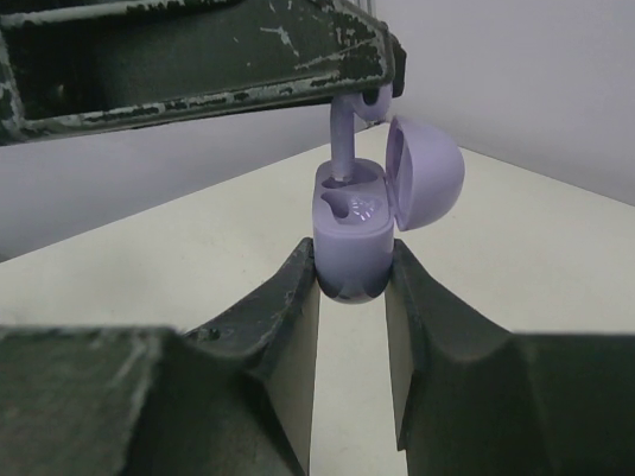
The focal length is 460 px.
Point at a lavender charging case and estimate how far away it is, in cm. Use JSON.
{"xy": [419, 188], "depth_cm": 10.5}
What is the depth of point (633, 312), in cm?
43.0
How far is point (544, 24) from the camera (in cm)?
62.5
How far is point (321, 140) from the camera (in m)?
0.964
